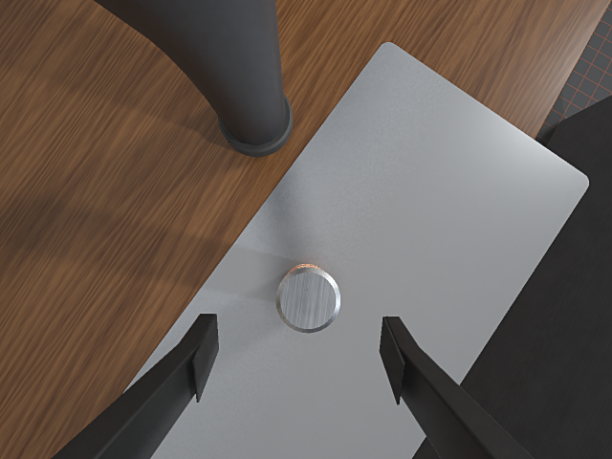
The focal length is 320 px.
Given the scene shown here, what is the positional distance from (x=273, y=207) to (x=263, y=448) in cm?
28.3

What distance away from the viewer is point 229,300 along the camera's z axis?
1.283 feet

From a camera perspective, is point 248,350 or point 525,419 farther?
point 525,419

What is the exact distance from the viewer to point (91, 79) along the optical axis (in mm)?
412

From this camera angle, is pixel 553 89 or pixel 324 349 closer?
pixel 324 349

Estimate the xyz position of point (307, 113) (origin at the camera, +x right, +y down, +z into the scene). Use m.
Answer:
(0.002, -0.148, 0.413)

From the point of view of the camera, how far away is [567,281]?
718 millimetres

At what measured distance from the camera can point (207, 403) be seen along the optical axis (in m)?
0.381

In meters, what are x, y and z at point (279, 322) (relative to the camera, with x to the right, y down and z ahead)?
(-0.032, 0.112, 0.390)

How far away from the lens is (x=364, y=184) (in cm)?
40.5

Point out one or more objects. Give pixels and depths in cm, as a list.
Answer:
- can (308, 298): 26.0 cm

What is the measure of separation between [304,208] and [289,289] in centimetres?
15.9

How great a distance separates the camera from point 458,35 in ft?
1.392

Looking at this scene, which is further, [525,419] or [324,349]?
[525,419]

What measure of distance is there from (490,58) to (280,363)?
46.9cm

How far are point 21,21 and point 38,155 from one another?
7.04 inches

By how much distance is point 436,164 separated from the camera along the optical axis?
0.409 meters

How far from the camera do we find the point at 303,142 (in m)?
0.409
